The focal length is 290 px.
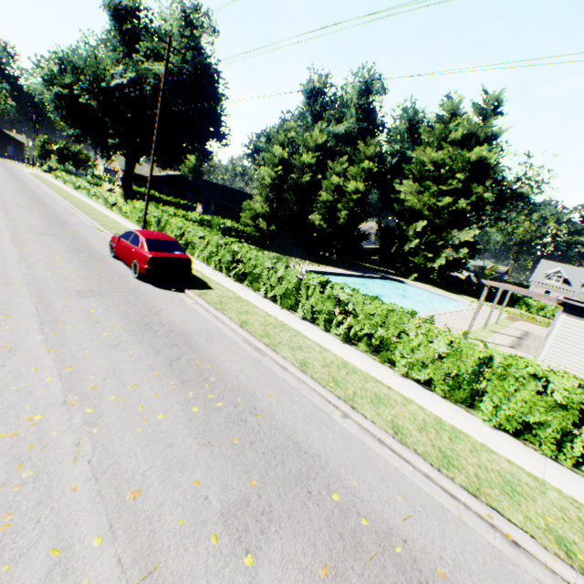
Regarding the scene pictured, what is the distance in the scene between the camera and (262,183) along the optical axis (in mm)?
29125

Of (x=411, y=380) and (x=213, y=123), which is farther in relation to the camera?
(x=213, y=123)

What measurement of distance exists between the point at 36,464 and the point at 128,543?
159 cm

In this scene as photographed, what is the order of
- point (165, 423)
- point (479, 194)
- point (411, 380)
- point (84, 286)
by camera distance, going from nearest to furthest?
point (165, 423)
point (411, 380)
point (84, 286)
point (479, 194)

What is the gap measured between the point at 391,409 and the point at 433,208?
3801cm

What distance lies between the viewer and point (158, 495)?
3568 millimetres

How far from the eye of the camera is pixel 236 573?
3.01 m

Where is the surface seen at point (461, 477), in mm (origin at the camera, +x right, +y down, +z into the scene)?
(2957, 3244, 5102)

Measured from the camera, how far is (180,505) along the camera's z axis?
3514mm

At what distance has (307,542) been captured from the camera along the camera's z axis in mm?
3488

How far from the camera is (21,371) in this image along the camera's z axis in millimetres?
4941

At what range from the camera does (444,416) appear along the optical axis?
6988 mm

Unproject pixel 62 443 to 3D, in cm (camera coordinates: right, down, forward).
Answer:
(-305, 202, 388)

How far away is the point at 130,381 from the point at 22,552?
2.83m

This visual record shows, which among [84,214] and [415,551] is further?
[84,214]

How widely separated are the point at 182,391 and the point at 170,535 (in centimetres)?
259

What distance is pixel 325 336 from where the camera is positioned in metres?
10.1

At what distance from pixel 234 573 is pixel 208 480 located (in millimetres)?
1126

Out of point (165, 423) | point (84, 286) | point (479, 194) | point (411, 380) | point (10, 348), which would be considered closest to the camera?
point (165, 423)

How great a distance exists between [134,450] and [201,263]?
1293cm

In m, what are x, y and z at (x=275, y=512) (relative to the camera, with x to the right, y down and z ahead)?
(-0.22, 2.82, 3.74)

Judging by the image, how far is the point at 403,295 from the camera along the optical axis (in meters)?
37.0

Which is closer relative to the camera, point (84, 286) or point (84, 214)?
point (84, 286)
